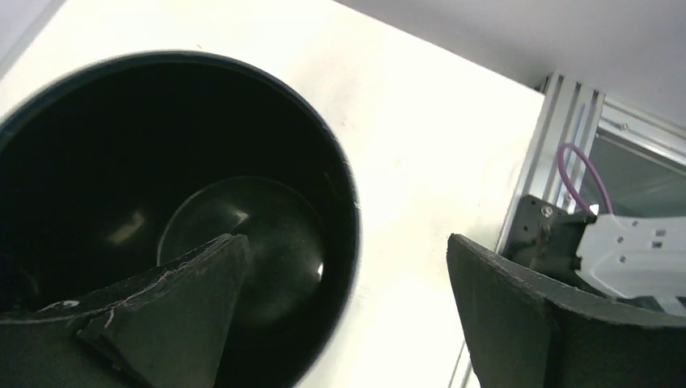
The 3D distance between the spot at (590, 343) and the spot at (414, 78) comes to 51 cm.
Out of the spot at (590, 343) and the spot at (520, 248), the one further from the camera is the spot at (520, 248).
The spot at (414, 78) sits 52 cm from the camera.
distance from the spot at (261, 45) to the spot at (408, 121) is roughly 25 cm
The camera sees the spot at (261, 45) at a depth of 51 cm.
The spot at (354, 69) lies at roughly 52 cm from the camera.
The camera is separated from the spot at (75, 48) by 49 cm.
